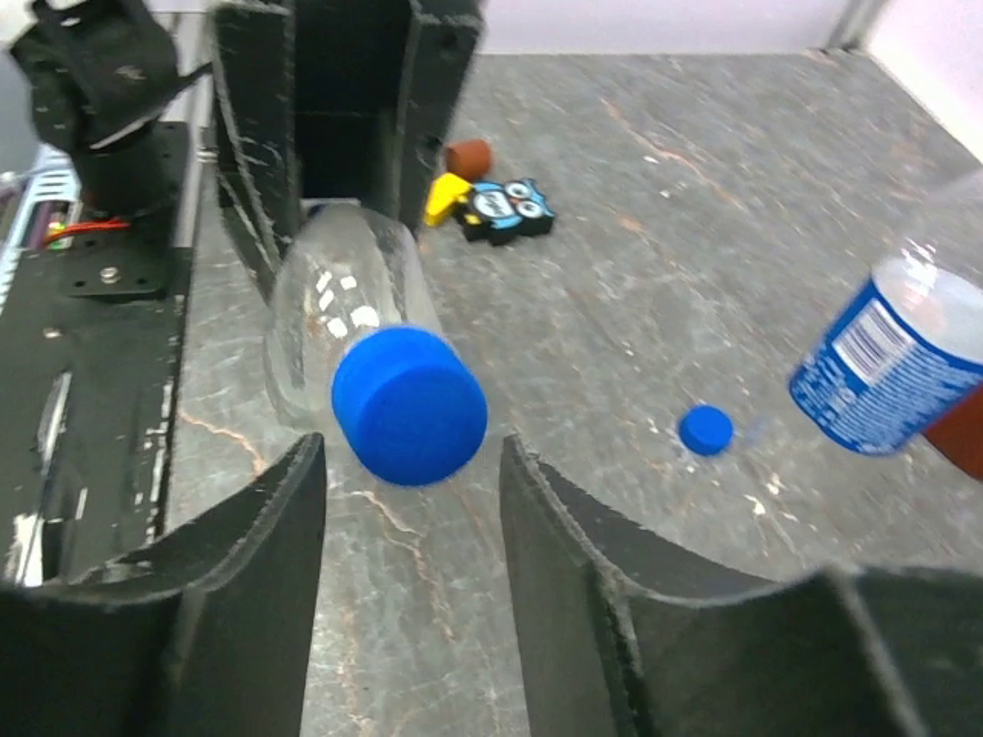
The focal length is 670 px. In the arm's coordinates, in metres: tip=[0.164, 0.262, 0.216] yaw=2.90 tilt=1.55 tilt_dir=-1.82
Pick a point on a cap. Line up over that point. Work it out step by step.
Cap: pixel (410, 403)
Spot straight below the gripper: (413, 445)
Gap right in the image ~ -0.002 m
Gap up in the image ~ -0.003 m
Image right, in the arm's axes = (cos(yaw), sin(yaw)) = (cos(2.90), sin(2.90)) = (-0.971, 0.239)
Image up, in the arm's axes = (-sin(yaw), cos(yaw)) = (-0.239, -0.971)
Move = gap right * image right + gap up * image up = -0.002 * (-0.971, 0.239) + (-0.003) * (-0.239, -0.971) = (0.003, 0.002) m
Goal = tip + move = (0.164, 0.262) + (0.003, 0.002) = (0.167, 0.264) m
Distance to move = sqrt(0.003**2 + 0.002**2) = 0.004 m
Lined up before the move (within 0.02 m)? 0.004 < 0.02, so yes
